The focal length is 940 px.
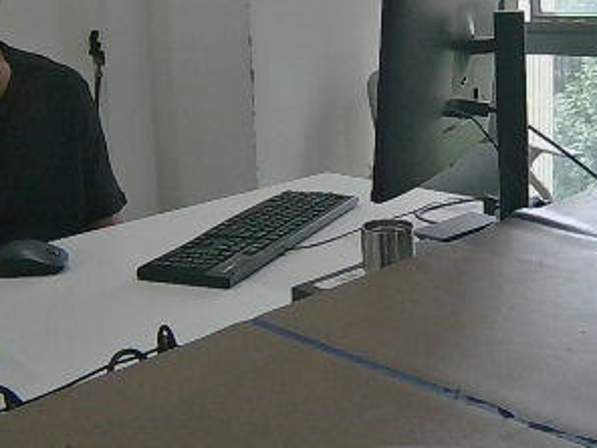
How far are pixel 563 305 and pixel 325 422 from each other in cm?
28.7

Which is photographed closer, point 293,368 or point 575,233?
point 293,368

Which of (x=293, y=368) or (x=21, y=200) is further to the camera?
(x=21, y=200)

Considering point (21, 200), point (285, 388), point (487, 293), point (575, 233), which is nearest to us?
point (285, 388)

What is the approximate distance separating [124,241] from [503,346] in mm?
848

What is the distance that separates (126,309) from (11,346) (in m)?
0.14

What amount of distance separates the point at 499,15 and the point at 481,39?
0.09 m

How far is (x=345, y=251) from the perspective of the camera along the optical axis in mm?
1342

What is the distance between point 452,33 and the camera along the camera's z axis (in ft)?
3.90

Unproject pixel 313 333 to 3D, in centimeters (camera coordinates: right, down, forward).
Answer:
(1.3, 9.0, 78.3)

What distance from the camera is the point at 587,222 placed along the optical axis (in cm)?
106.5

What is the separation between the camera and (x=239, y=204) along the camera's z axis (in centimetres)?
164.2

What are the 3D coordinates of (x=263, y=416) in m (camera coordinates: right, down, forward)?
(-0.023, 0.128, 0.646)

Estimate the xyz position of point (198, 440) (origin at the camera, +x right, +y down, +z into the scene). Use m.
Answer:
(-0.063, 0.137, 0.617)

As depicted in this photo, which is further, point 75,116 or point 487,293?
point 75,116

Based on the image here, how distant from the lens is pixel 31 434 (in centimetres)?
64.0

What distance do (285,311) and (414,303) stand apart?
11.5 centimetres

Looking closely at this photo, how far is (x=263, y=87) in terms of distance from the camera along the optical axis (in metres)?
2.50

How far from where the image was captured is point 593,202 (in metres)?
1.14

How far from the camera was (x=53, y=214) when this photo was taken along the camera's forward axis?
1.55 metres

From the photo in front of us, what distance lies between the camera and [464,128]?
50.64 inches

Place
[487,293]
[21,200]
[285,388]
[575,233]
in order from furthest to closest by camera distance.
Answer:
[21,200], [575,233], [487,293], [285,388]

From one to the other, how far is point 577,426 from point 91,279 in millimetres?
815
